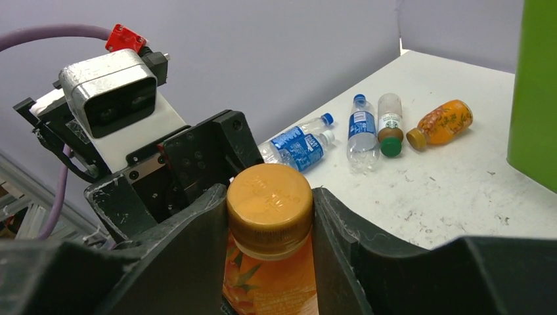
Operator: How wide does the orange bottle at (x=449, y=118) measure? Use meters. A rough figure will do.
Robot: Just about 0.07 m.
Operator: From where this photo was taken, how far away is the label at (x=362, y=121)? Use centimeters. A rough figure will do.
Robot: That's 62 cm.
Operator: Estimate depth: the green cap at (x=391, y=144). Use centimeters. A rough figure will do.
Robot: It's roughly 57 cm from the lens.
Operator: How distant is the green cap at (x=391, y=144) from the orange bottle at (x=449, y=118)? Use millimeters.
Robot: ~116 mm
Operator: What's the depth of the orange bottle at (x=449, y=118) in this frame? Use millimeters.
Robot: Roughly 541 mm.
